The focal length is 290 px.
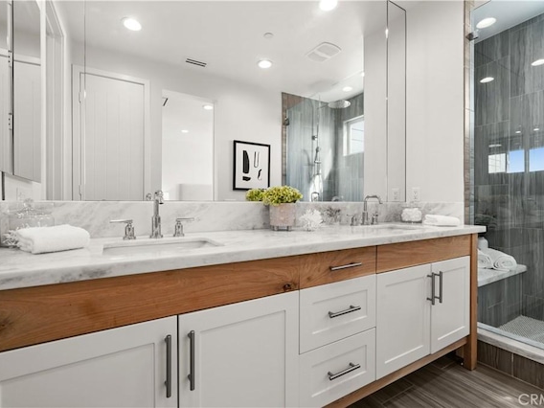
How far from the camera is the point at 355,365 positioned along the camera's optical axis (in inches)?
48.7

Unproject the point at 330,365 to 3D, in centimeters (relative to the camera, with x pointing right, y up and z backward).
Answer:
(23, -64, -116)

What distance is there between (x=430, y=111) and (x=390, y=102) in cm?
30

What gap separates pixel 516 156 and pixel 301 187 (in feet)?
5.58

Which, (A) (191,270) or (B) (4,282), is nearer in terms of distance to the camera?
(B) (4,282)

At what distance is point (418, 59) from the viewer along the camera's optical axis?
7.52 ft

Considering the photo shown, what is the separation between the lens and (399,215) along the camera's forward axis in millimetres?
2358

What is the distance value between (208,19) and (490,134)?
2.16 m

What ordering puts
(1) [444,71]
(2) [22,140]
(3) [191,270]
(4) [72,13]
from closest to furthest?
(3) [191,270] < (2) [22,140] < (4) [72,13] < (1) [444,71]

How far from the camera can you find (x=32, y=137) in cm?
112

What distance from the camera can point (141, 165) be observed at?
4.61ft

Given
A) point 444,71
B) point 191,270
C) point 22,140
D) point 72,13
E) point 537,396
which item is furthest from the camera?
point 444,71

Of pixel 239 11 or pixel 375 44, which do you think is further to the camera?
pixel 375 44

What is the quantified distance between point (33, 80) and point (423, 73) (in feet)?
8.03

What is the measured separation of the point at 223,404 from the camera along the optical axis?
90 cm

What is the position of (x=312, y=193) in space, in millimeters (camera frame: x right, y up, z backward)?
(269, 66, -1931)

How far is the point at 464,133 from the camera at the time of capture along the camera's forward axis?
203 centimetres

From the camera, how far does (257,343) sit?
96 centimetres

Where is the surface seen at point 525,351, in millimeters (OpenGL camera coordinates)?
(1461, -854, -1693)

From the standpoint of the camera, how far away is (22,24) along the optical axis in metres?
1.03

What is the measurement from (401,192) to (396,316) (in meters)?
1.25

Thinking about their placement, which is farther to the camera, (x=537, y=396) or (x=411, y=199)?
(x=411, y=199)

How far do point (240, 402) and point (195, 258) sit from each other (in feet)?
1.66
